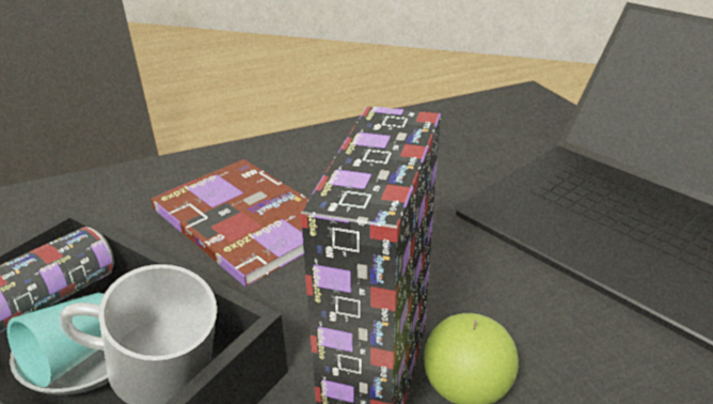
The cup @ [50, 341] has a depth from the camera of 0.485 meters.
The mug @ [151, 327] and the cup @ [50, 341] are 0.085 meters apart.
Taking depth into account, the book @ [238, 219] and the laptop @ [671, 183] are 0.559 meters apart.
